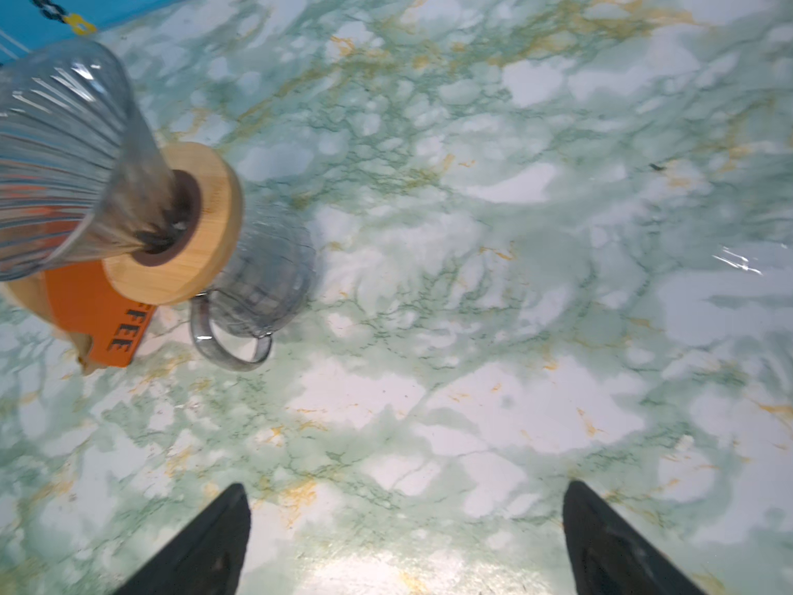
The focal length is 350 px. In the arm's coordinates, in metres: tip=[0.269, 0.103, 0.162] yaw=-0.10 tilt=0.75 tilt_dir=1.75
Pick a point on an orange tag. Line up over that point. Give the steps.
Orange tag: pixel (91, 309)
Where the gripper would land: (457, 435)
Offset right in the picture ≈ -0.293 m
Offset up in the picture ≈ 0.091 m
Picture right, in the arm's axes = (cos(yaw), sin(yaw)) = (cos(-0.10), sin(-0.10)) = (0.995, -0.100)
Picture up, in the arm's axes = (-sin(yaw), cos(yaw)) = (0.100, 0.995)
Move = offset right · picture right + offset up · picture up = -0.293 · (0.995, -0.100) + 0.091 · (0.100, 0.995) = (-0.282, 0.120) m
Goal = tip + move = (0.269, 0.103) + (-0.282, 0.120) = (-0.013, 0.223) m
Distance to move = √((-0.282)² + 0.120²) = 0.306 m
Lined up before moving (within 0.02 m)? 0.306 ≥ 0.02, so no
